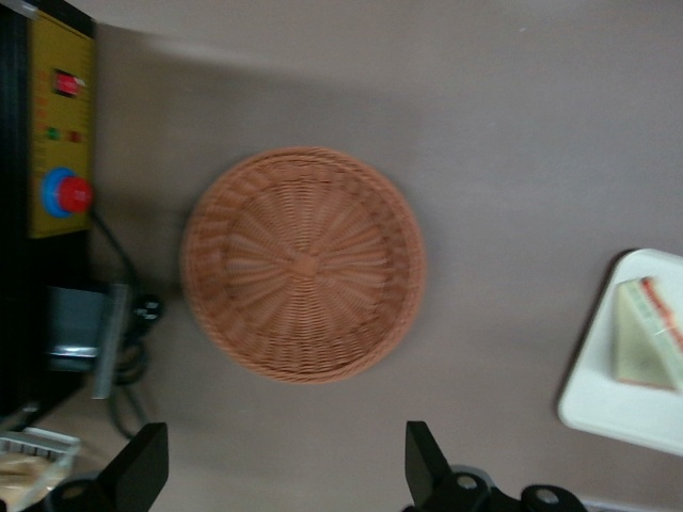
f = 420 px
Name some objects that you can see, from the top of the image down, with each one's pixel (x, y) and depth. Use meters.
- black yellow control box: [47, 47], 0.415 m
- round wicker basket: [303, 265], 0.535 m
- white tray: [591, 400], 0.580 m
- clear plastic container: [60, 450], 0.591 m

